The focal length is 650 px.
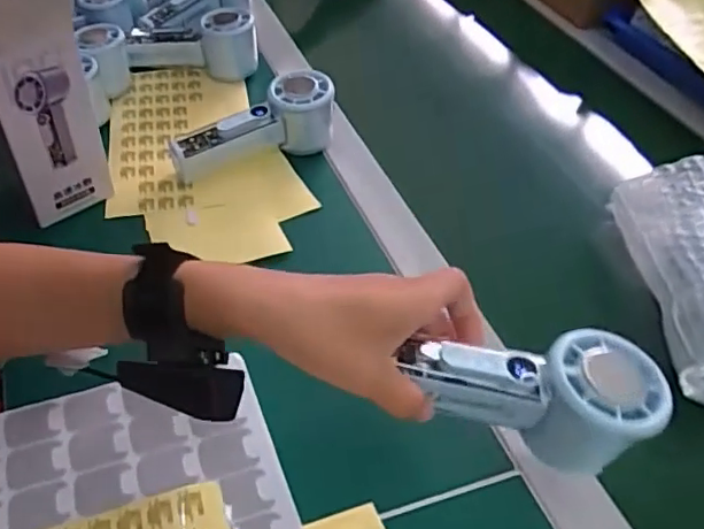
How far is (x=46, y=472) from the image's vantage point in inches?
14.48

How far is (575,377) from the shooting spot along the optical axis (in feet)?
1.184

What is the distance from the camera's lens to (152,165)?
1.884 ft

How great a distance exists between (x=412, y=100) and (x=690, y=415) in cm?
62.3

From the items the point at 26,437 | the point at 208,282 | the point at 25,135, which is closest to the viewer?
the point at 208,282

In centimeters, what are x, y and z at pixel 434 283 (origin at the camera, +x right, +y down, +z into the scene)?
(4.1, 0.9, 35.8)

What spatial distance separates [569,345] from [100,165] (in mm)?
371

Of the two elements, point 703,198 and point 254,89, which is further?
point 254,89

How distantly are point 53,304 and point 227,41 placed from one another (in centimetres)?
38.7

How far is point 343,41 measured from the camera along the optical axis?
1.055 meters

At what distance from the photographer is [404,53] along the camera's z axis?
40.71 inches

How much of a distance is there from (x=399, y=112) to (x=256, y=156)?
59.7cm

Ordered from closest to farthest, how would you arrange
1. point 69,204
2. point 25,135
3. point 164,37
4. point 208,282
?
point 208,282
point 25,135
point 69,204
point 164,37

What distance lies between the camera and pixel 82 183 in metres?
0.509

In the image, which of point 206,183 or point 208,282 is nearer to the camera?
point 208,282

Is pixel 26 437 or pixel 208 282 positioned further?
pixel 26 437

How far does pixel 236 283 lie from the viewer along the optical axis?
331mm

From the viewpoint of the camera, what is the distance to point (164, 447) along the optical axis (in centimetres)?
38.6

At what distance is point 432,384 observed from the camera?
0.361 meters

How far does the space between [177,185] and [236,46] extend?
185 mm

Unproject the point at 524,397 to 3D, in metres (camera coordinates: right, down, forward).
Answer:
(0.085, 0.067, 0.361)

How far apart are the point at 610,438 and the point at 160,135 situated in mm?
445

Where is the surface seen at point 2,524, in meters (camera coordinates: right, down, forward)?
(-0.194, 0.146, 0.346)
